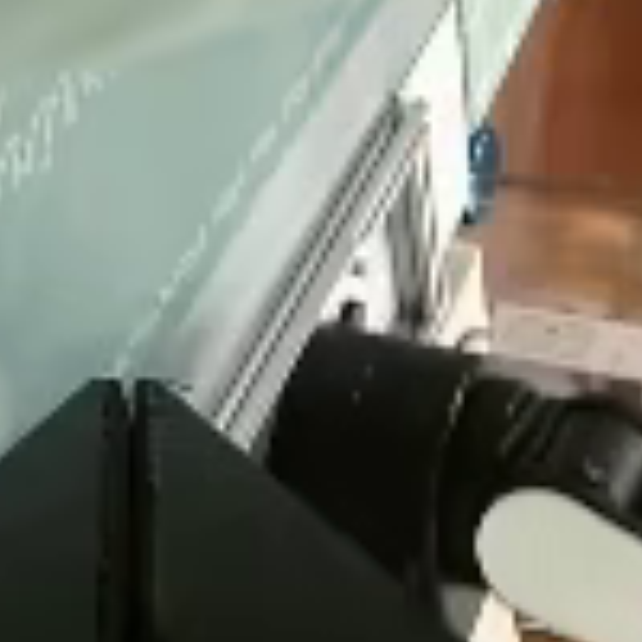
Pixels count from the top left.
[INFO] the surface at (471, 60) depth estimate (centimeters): 84.0
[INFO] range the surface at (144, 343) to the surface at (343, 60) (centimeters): 19.0
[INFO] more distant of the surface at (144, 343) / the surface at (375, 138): surface at (375, 138)
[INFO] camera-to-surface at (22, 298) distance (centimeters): 45.9
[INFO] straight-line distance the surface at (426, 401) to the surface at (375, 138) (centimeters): 15.7
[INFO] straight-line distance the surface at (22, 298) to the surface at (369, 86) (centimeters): 28.7
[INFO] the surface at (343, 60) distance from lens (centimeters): 66.8
